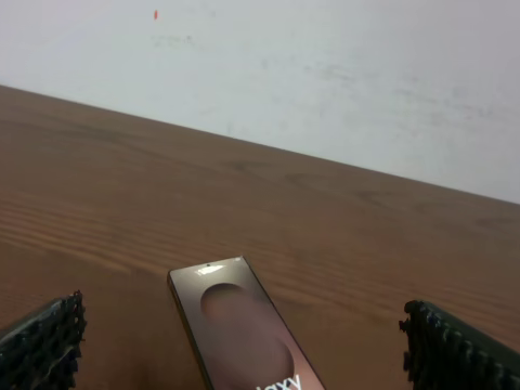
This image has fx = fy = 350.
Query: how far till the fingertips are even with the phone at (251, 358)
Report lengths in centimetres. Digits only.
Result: 11.0
